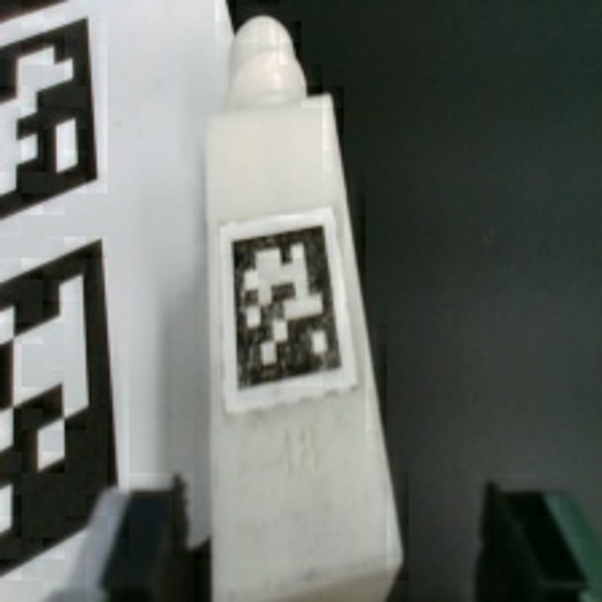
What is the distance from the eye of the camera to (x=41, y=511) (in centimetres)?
10.0

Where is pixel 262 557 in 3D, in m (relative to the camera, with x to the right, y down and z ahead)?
(-0.007, 0.023, 0.068)

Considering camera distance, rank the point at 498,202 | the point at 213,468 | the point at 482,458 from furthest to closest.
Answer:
the point at 498,202
the point at 482,458
the point at 213,468

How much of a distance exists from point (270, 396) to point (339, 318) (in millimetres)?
17

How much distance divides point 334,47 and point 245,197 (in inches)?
3.10

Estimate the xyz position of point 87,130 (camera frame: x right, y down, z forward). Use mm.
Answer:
(-72, -31, 140)

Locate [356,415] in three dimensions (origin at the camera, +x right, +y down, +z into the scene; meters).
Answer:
(0.009, 0.012, 0.076)

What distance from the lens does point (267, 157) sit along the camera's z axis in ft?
0.32

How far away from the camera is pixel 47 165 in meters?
0.14

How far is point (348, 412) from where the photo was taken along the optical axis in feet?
0.25

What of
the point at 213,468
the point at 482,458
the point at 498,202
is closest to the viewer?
the point at 213,468

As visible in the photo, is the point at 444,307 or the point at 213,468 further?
the point at 444,307

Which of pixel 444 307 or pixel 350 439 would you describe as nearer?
pixel 350 439

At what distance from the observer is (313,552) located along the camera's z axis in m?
0.07

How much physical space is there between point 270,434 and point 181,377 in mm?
46

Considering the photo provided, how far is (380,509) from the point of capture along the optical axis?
7.0cm

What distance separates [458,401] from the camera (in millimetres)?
111

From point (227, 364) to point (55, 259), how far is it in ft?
0.24

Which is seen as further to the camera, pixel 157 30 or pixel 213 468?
pixel 157 30

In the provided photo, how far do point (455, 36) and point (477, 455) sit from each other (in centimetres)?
9.5

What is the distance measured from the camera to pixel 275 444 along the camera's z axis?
7.4cm

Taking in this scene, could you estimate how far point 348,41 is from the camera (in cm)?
15.7
